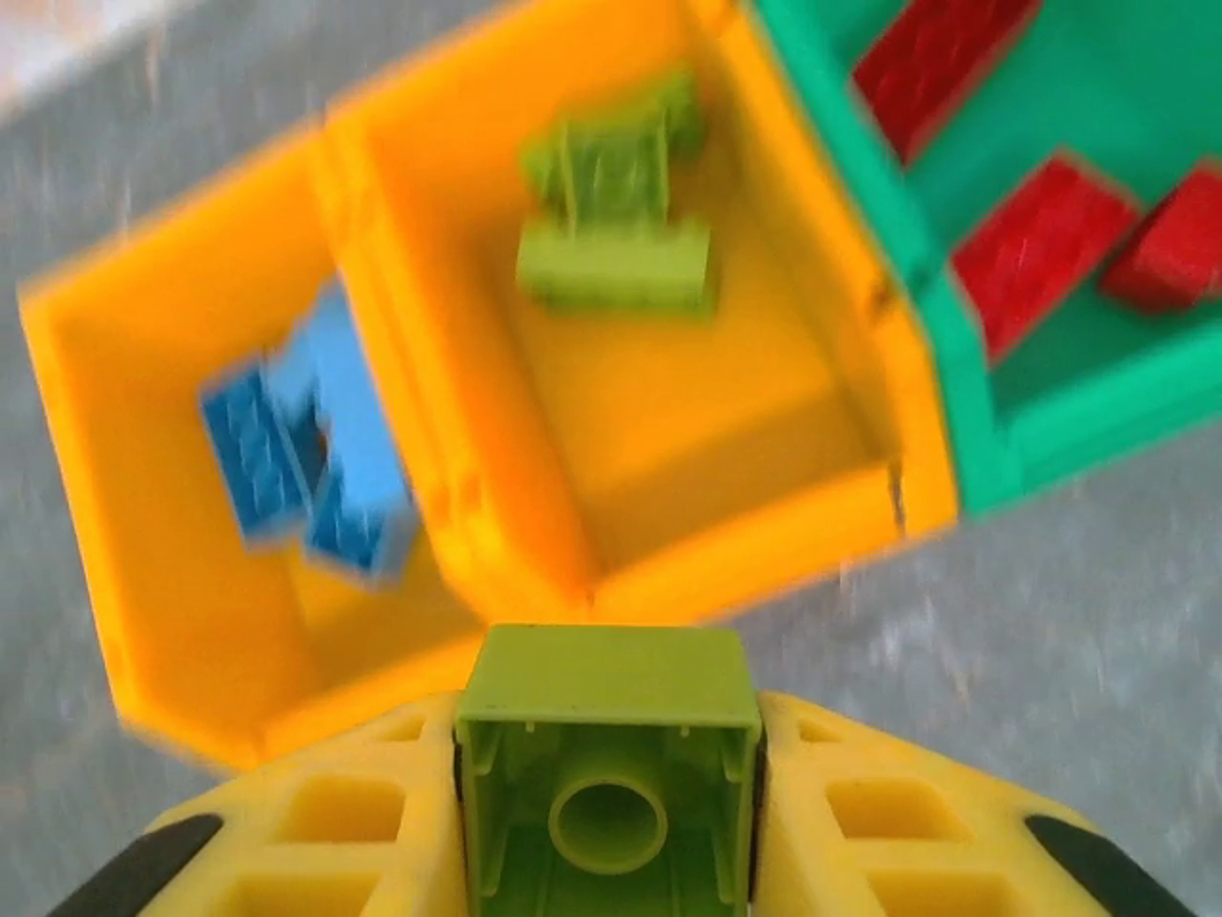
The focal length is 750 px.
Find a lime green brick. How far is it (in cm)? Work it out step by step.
Location: (608, 717)
Opposite edges: (457, 770), (758, 770)
Size in the image = 758 − 457 = 301 px
Real size ≈ 3.0 cm
Depth = focal length × real size / size in the image = 750 × 3.0 / 301 = 7.5 cm
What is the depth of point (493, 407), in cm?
22.1
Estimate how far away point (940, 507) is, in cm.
20.4
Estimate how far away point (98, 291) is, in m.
0.237
